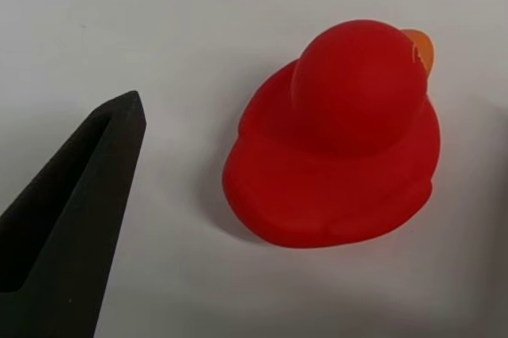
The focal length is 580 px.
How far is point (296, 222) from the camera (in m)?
0.121
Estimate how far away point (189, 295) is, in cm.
13.7
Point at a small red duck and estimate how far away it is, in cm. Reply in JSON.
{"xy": [334, 156], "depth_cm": 12.0}
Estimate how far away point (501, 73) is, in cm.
14.7
